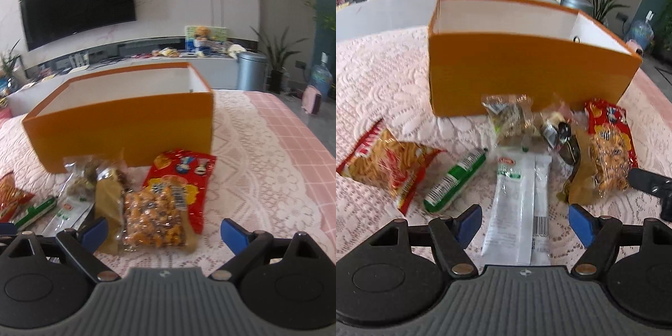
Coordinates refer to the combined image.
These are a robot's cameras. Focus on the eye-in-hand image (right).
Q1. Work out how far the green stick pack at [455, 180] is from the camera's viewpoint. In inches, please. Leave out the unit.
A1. 7.4

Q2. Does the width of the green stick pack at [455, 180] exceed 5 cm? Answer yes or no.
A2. No.

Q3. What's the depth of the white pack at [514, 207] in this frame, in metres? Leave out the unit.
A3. 0.194

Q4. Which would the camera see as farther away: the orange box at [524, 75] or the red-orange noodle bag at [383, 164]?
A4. orange box

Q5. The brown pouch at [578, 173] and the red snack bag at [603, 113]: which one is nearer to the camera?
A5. brown pouch

